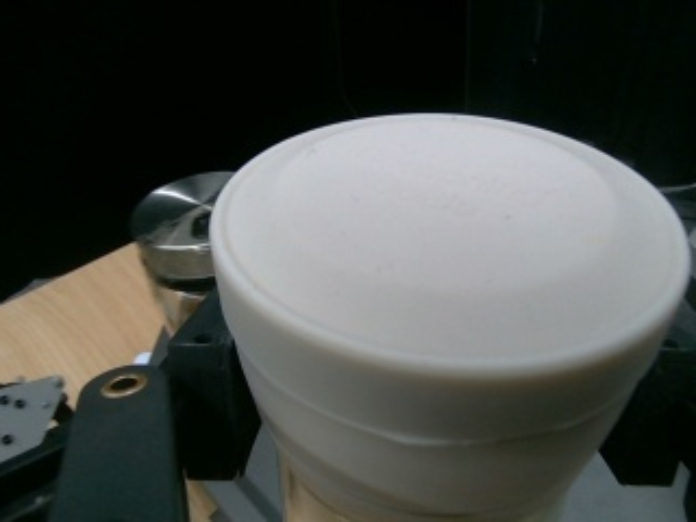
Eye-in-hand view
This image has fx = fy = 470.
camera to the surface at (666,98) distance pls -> The estimated depth of the surface at (666,98) from the camera is 153.8 cm.
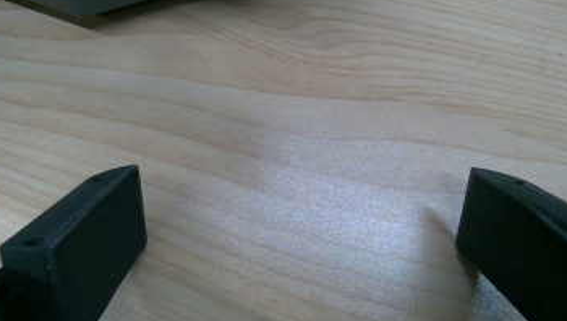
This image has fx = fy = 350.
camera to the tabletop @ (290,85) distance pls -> The estimated depth of the tabletop @ (290,85) from the camera is 8.7 cm.
